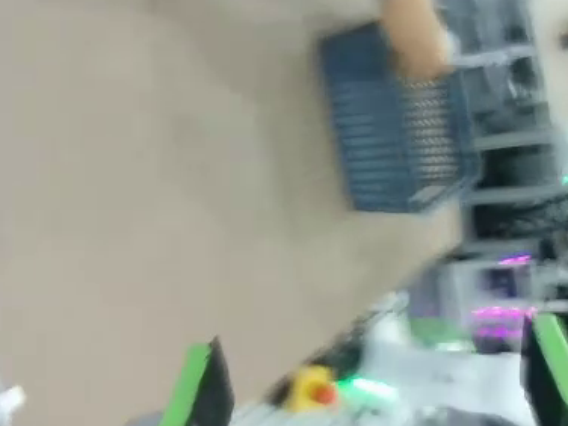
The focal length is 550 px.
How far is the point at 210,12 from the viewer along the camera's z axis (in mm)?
646

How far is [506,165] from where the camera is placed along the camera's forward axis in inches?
110.08

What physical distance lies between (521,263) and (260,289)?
245.8 cm

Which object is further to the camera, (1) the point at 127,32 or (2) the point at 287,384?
(2) the point at 287,384

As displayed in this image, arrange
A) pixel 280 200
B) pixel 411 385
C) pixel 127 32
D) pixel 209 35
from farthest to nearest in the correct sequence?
pixel 411 385 → pixel 280 200 → pixel 209 35 → pixel 127 32

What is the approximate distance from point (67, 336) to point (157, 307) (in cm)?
11.4

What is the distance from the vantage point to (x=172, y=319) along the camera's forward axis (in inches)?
24.08

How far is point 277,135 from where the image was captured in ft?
2.40

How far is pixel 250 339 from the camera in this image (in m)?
0.70

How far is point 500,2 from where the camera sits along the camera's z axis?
3.49 m

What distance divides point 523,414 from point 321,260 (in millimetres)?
435

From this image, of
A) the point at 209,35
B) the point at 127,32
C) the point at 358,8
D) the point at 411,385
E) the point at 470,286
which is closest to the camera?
the point at 127,32

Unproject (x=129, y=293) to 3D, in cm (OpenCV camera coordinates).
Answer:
(-16.7, 8.7, 57.2)

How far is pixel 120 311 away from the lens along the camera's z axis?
56.2 centimetres

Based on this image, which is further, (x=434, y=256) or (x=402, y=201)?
(x=434, y=256)

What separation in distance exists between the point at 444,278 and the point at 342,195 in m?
2.29

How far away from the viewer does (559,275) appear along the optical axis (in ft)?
9.13

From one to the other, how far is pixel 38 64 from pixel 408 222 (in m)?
0.69

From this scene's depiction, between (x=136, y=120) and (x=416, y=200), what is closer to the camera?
(x=136, y=120)

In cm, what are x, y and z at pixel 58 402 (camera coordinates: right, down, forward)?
(-23.1, 19.2, 50.4)

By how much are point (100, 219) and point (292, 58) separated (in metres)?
0.36

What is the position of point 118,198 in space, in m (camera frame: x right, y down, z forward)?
(-0.175, -0.013, 0.564)

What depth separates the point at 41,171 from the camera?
50.2 cm
